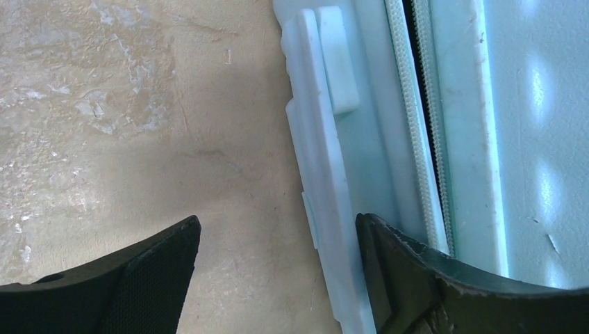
distance camera the surface at (159, 234)
Approx. 112 mm.
depth from camera for the surface at (512, 284)
Approx. 64 mm.
Need the farther of the surface at (214, 298) and the surface at (575, 248) from the camera.
The surface at (214, 298).
Which one is less deep in the scene, the surface at (333, 109) or the surface at (50, 243)?
The surface at (333, 109).
The surface at (575, 248) to the surface at (512, 284), how far?
Approx. 36 mm.
How long would a straight line from the surface at (159, 234) to the surface at (50, 243) be?
Approx. 97 mm.
What's the z-distance of the surface at (446, 151) from the camera?
Approx. 107 mm.
